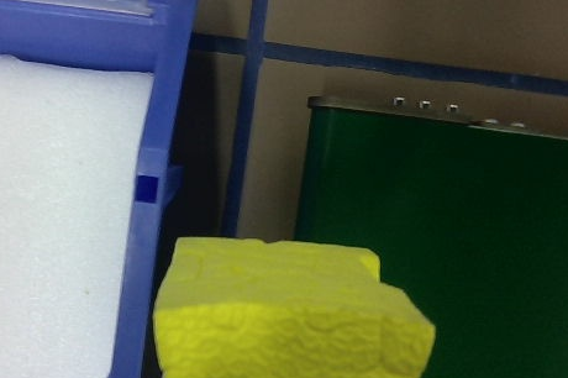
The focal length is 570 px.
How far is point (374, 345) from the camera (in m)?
0.13
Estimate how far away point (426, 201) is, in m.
0.29
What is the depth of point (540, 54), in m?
0.36
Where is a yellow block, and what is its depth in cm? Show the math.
Position in the image: (289, 373)
Edges: (158, 360), (427, 360)
Apparent size = 427 − 158 = 269 px
Actual size ≈ 6.1 cm
Depth = focal length × actual size ÷ apparent size = 570 × 6.1 ÷ 269 = 12.9 cm
